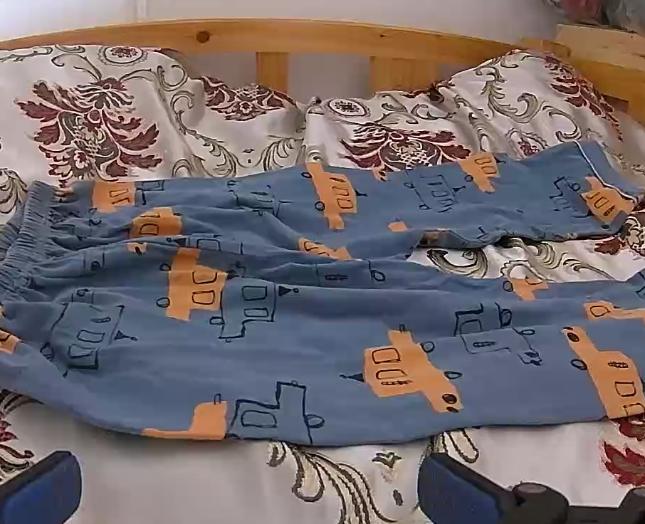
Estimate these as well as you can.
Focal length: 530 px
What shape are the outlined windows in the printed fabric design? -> They are roughly rectangular.
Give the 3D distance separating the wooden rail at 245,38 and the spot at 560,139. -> 48.0 centimeters
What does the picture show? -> A pair of blue pants with an orange and black vehicle-like print lies spread out on patterned white bedding, with a wooden rail behind and dark gripper parts at the bottom edge.
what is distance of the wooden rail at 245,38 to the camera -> 76.4 centimeters
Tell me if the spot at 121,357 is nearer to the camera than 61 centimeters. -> yes
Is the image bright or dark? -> Bright
